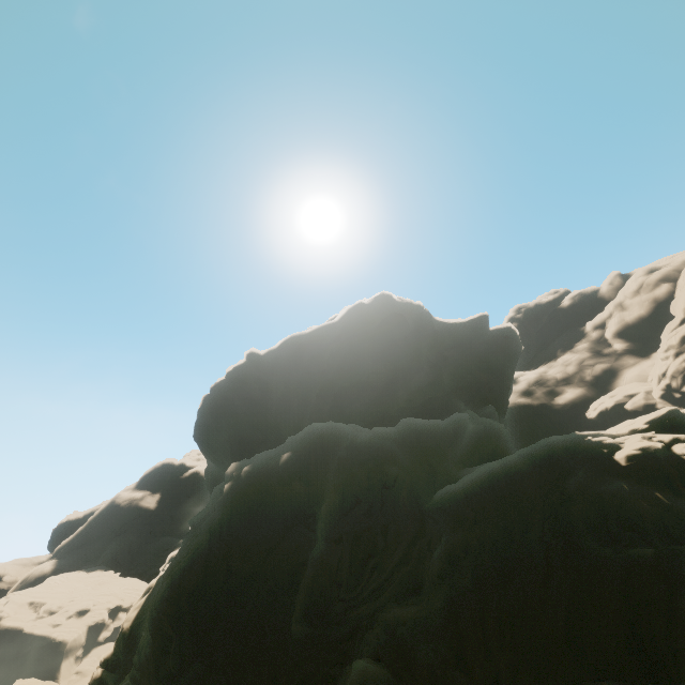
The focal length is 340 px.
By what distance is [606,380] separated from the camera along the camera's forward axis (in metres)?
73.6

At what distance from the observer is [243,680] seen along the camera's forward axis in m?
18.1

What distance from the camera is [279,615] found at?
19.2m

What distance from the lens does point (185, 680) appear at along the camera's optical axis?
56.6 ft

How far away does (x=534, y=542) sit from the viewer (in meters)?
16.8

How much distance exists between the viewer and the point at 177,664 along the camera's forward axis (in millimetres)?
17828

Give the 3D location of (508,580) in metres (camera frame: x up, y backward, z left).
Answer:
(-11.28, -16.22, -7.88)

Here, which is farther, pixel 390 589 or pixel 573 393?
pixel 573 393

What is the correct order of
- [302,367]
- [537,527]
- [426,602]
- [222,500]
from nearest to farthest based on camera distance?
[537,527] → [426,602] → [222,500] → [302,367]

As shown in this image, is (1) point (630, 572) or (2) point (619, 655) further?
(1) point (630, 572)

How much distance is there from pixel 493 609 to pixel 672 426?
14.0 metres

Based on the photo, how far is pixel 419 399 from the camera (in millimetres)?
43281

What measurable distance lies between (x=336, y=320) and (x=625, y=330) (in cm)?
6995

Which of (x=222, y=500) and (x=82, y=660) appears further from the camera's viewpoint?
(x=82, y=660)

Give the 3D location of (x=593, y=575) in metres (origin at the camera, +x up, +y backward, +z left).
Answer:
(-10.44, -15.37, -11.26)

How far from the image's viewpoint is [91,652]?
57406mm

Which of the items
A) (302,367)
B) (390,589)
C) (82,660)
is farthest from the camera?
(82,660)

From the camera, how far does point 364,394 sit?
133 feet

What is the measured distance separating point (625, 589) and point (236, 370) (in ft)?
149

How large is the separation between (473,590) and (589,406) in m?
70.7

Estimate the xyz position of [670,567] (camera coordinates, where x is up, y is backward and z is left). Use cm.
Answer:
(-916, -1393, -1334)

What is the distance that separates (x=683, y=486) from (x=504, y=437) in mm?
17795

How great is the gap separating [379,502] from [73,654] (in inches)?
2786
